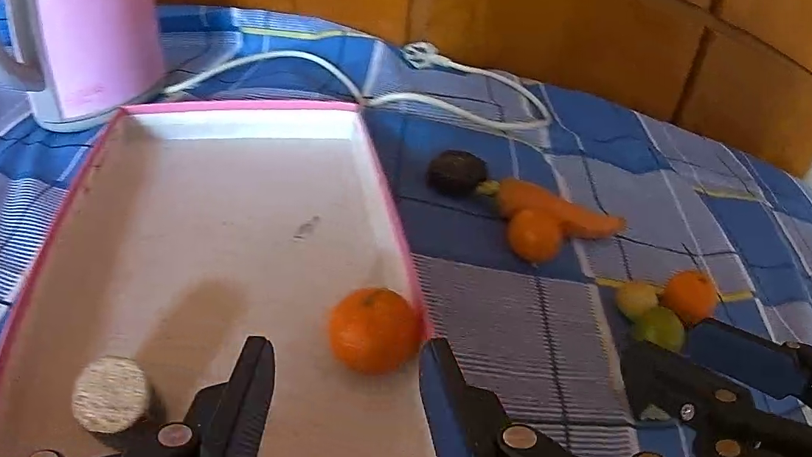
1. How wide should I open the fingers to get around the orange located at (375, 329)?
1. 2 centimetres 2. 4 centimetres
2.
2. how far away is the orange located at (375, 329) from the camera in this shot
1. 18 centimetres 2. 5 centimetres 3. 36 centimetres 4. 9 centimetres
1.
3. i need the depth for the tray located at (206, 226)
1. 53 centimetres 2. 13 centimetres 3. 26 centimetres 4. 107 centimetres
3.
